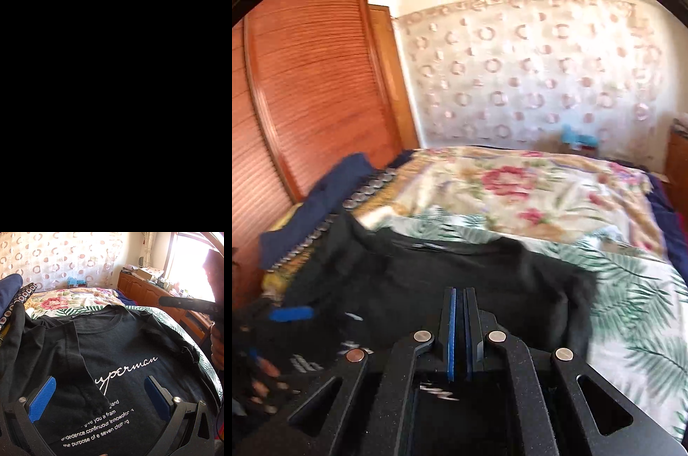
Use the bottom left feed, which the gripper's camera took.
Q: Tell me: pixel 41,295 or the T-shirt at 119,353, which is nearer the camera?
A: T-shirt at 119,353
Q: Need the closer of pixel 38,405 and pixel 71,286 to the camera.
A: pixel 38,405
Q: Which one is deeper in the image, pixel 31,282 or pixel 111,397?
A: pixel 31,282
